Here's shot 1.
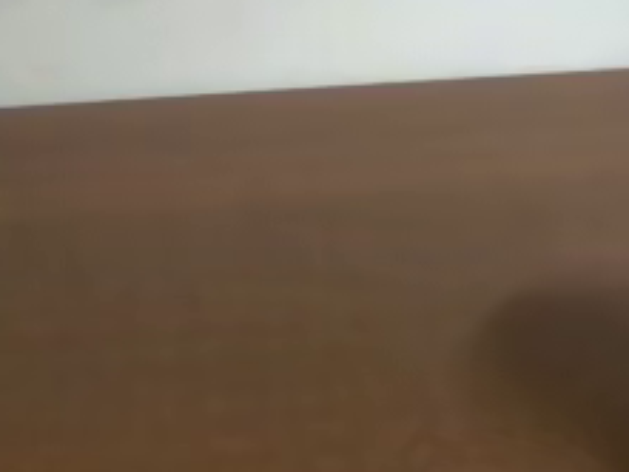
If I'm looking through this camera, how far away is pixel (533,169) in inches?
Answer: 21.2 inches
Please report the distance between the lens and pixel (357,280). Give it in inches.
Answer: 17.3 inches
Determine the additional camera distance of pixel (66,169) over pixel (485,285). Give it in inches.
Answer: 3.4 inches
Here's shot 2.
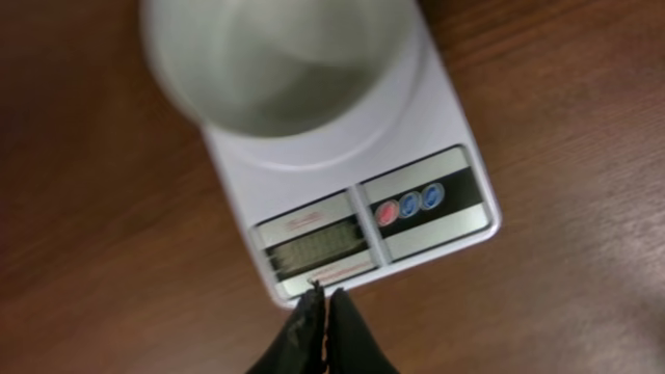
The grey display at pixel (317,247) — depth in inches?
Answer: 8.5 inches
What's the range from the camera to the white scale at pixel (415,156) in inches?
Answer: 8.0 inches
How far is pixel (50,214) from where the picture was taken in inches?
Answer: 10.3 inches
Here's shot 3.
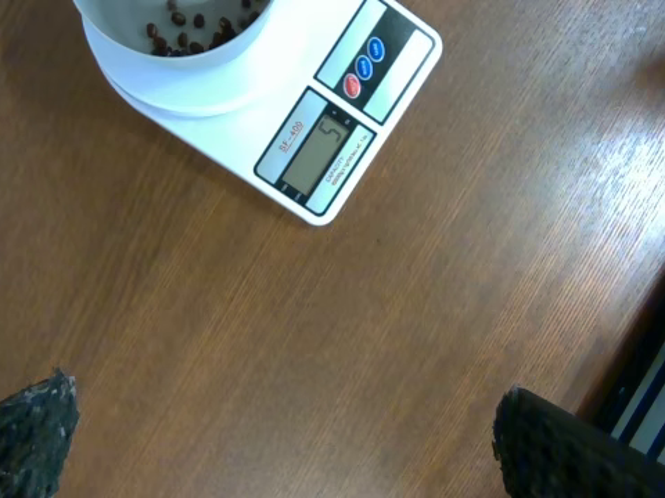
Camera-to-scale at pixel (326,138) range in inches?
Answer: 11.7 inches
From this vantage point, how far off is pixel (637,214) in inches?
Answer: 13.0 inches
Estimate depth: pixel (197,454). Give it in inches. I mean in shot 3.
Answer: 12.1 inches
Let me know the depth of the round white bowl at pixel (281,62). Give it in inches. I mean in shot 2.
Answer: 7.6 inches
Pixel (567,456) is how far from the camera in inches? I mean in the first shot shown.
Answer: 13.6 inches
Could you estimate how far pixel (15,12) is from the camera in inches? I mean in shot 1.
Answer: 22.5 inches
